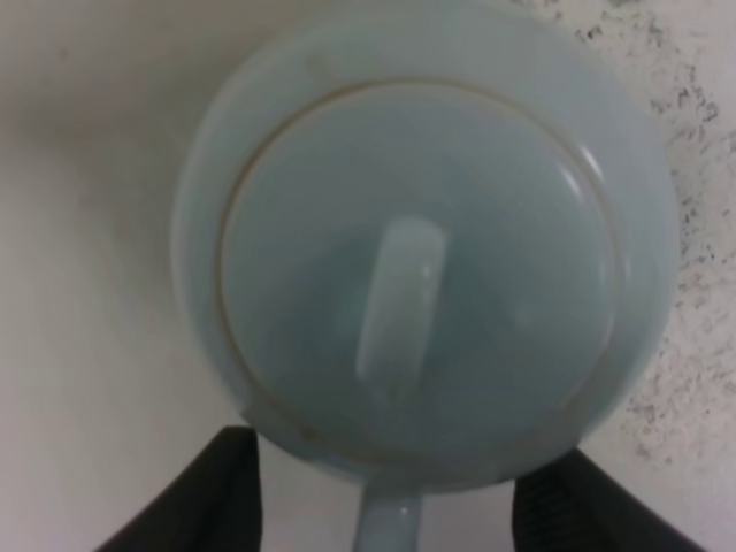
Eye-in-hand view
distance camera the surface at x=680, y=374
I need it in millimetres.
159 mm
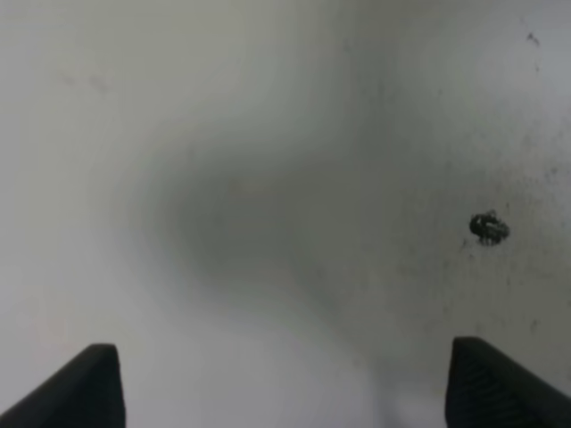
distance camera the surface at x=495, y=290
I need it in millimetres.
171 mm
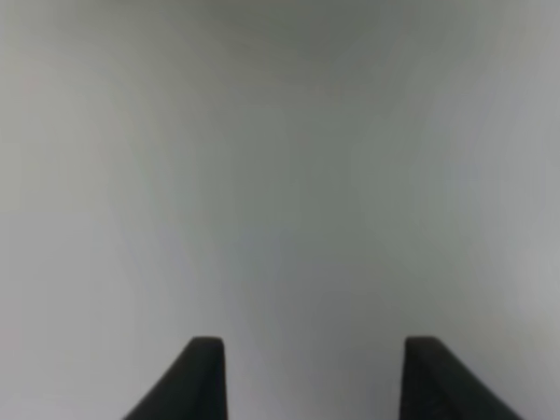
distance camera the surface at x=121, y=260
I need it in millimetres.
284 mm
